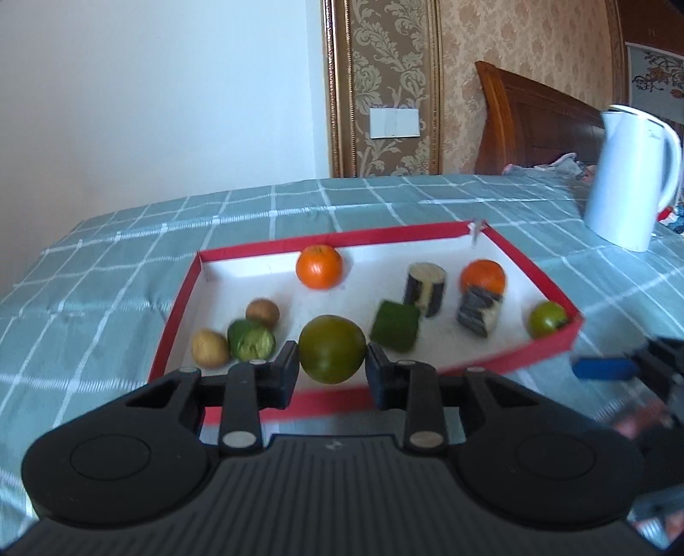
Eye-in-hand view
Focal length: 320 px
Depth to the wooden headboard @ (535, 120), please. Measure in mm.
1032 millimeters.
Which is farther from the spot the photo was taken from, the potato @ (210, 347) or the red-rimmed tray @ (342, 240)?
The red-rimmed tray, by depth.
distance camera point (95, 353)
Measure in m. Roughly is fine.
Its depth is about 0.22 meters.
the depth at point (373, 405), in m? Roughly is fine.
Around 0.18 meters.
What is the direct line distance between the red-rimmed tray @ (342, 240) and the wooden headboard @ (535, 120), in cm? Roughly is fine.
I get 125 centimeters.
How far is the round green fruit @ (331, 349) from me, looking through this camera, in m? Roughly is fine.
About 0.14 meters.
